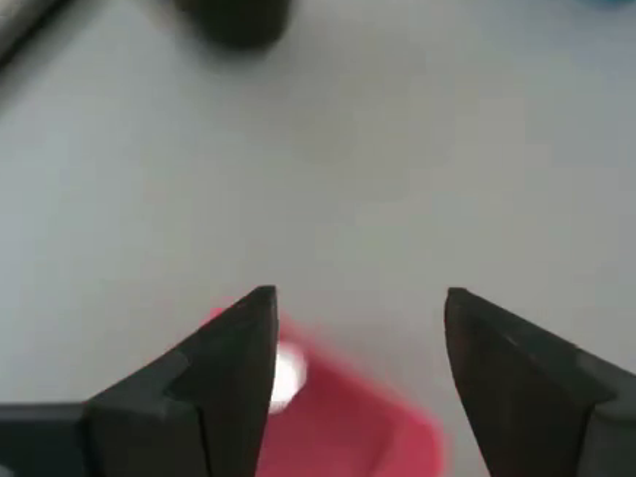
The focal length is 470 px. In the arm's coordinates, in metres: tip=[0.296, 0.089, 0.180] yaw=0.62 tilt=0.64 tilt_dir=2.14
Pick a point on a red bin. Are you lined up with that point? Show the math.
Red bin: pixel (350, 417)
Spot straight below the gripper: (325, 342)
Error right in the image ≈ 0.015 m
Error up in the image ≈ -0.041 m
Image right, in the arm's axes = (cos(yaw), sin(yaw)) = (cos(0.62), sin(0.62)) = (0.814, 0.581)
Image up, in the arm's axes = (-sin(yaw), cos(yaw)) = (-0.581, 0.814)
Move = error right × image right + error up × image up = 0.015 × (0.814, 0.581) + (-0.041) × (-0.581, 0.814) = (0.036, -0.025) m
Target = tip + move = (0.296, 0.089) + (0.036, -0.025) = (0.332, 0.064) m
Length of the move = √(0.036² + (-0.025)²) = 0.044 m
Lined up (within 0.02 m)? 0.044 ≥ 0.02, so no
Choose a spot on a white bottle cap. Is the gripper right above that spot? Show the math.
White bottle cap: pixel (288, 375)
Spot straight below the gripper: (325, 342)
Error right in the image ≈ -0.020 m
Error up in the image ≈ -0.018 m
Image right, in the arm's axes = (cos(yaw), sin(yaw)) = (cos(0.62), sin(0.62)) = (0.814, 0.581)
Image up, in the arm's axes = (-sin(yaw), cos(yaw)) = (-0.581, 0.814)
Move = error right × image right + error up × image up = -0.020 × (0.814, 0.581) + (-0.018) × (-0.581, 0.814) = (-0.006, -0.026) m
Target = tip + move = (0.296, 0.089) + (-0.006, -0.026) = (0.290, 0.063) m
Length of the move = √((-0.006)² + (-0.026)²) = 0.027 m
Lined up (within 0.02 m)? 0.027 ≥ 0.02, so no
